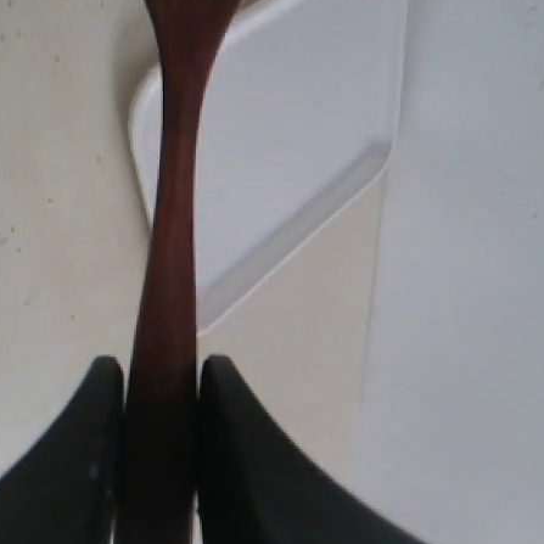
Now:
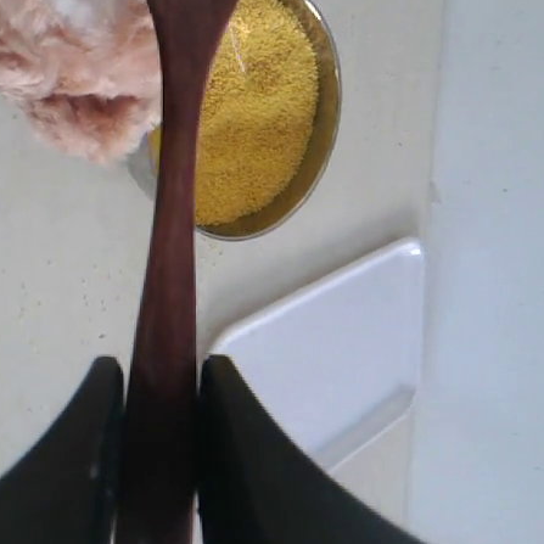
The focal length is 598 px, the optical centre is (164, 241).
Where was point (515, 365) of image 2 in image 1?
[519, 93]
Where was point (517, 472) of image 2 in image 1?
[507, 223]
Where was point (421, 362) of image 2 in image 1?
[397, 110]
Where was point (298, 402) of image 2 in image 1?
[256, 169]
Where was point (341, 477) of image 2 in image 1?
[305, 255]
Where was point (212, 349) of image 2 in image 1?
[136, 98]
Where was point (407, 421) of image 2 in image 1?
[376, 185]
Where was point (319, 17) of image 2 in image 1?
out of view
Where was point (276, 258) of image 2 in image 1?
out of view
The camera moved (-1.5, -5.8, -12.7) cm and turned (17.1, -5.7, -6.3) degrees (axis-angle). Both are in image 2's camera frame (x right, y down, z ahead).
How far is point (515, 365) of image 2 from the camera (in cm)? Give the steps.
Same point in image 1: (519, 93)
Lens distortion: small
Corrected for the turn = (519, 93) rotated by (-17.1, 5.7, 6.3) degrees = (602, 315)
Shift in x = 602 − 515 = 87 px
Pixels from centre = 602 − 164 = 438 px
Depth = (focal length × move right − pixels from centre × move ahead) ÷ shift = (598 × (-1.5) − 438 × (-12.7)) ÷ 87 = (-897 − (-5562.6)) ÷ 87 = 4665.6 ÷ 87 = 53.6 cm
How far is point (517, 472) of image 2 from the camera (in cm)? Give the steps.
Same point in image 1: (507, 223)
Lens distortion: small
Corrected for the turn = (507, 223) rotated by (-17.1, 5.7, 6.3) degrees = (600, 457)
Shift in x = 600 − 517 = 83 px
Pixels from centre = 600 − 164 = 436 px
Depth = (focal length × move right − pixels from centre × move ahead) ÷ shift = (598 × (-1.5) − 436 × (-12.7)) ÷ 83 = (-897 − (-5537.2)) ÷ 83 = 4640.2 ÷ 83 = 55.9 cm
